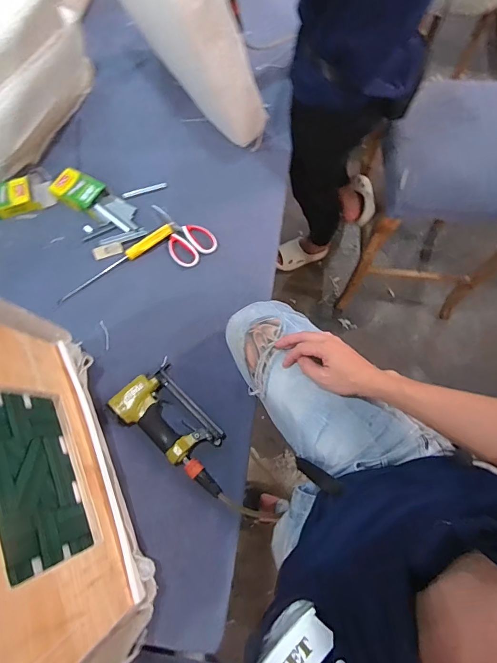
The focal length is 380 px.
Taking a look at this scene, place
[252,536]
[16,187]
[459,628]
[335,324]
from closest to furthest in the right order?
[459,628]
[16,187]
[252,536]
[335,324]

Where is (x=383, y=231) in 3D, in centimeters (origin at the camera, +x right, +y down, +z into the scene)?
(39.4, -29.3, 111.8)

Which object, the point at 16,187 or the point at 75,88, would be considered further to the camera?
the point at 75,88

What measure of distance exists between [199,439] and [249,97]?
27.18 inches

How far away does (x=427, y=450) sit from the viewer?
541 mm

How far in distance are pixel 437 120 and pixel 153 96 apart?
76.7cm

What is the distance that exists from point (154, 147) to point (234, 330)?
0.57 metres

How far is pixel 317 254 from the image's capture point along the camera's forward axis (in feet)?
5.40

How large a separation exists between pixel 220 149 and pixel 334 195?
0.48 m

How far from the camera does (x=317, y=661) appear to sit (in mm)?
239

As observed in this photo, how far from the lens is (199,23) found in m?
0.62

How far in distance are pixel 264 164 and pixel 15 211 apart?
1.910ft

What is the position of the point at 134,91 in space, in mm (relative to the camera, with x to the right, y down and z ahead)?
(-309, -653, 1042)

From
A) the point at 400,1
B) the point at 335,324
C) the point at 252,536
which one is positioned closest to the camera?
the point at 400,1

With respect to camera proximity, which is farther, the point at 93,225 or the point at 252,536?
the point at 252,536

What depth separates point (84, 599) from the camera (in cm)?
46.2

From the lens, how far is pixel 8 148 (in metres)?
0.84

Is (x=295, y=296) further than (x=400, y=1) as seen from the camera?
Yes

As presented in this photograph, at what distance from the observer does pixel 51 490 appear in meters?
0.52

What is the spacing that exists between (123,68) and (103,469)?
1052 mm

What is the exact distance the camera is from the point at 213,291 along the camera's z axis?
819 millimetres

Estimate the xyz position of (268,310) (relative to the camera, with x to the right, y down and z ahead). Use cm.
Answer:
(3.6, -3.8, 67.8)

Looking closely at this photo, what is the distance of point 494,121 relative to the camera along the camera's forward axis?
1000 millimetres
